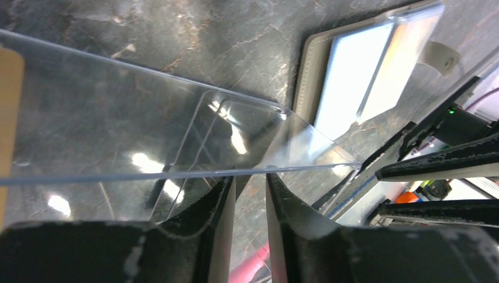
With the gripper as reference, the pale orange-gold card sits to the left.
